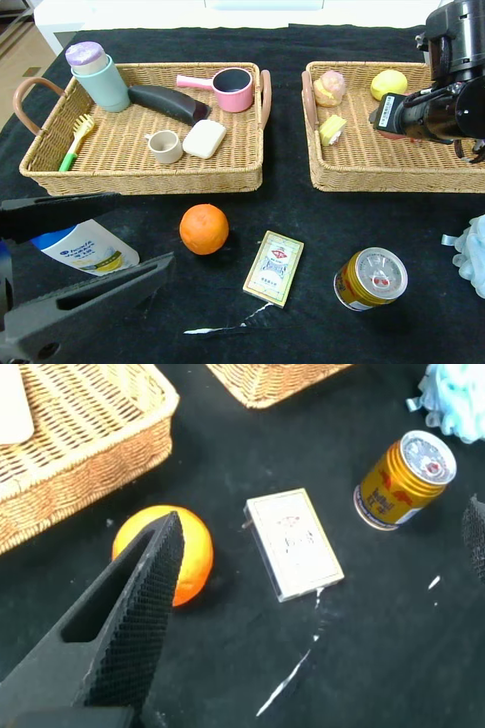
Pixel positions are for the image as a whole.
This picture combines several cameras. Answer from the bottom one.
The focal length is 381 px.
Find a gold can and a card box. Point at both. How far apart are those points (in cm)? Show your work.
Gold can: pixel (404, 481), depth ≈ 34.6 cm
Card box: pixel (294, 542), depth ≈ 34.7 cm
Gap in the image plane ≈ 11.6 cm
Depth gap = 34.7 − 34.6 = 0.1 cm
Total distance = √(gap in the image plane² + depth gap²) = √(11.6² + 0.1²) = 11.6 cm
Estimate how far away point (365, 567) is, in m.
0.379
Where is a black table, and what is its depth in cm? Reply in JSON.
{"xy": [417, 639], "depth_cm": 36.2}
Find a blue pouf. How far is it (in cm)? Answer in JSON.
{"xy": [482, 386], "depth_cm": 44.5}
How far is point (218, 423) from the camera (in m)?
0.399
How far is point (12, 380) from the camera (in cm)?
30.7
